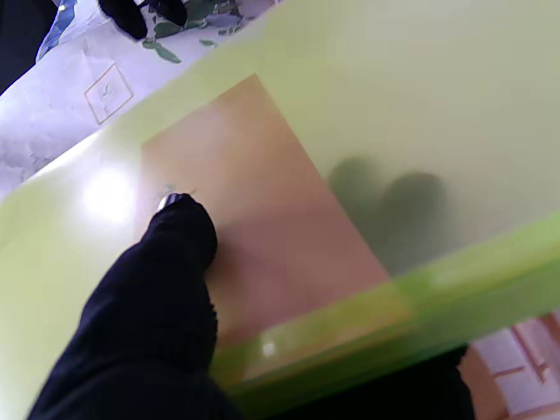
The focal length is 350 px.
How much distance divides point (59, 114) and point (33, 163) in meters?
0.145

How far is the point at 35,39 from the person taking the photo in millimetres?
3733

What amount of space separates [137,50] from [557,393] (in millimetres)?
968

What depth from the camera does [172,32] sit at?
746 mm

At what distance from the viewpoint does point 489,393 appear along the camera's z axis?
52.8 centimetres

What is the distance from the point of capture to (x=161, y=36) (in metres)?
0.752

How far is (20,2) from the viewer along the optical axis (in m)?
3.753

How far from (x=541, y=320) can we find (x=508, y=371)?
8.8cm

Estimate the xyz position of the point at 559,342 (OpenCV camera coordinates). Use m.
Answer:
(0.388, 0.186, 0.525)

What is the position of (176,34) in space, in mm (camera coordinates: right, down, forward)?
(-227, -382, 747)

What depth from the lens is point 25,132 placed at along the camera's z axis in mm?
845

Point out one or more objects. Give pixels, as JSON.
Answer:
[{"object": "folder", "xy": [411, 93]}, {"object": "receipt", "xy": [251, 219]}]

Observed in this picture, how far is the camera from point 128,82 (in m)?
0.787

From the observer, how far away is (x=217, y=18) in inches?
28.90
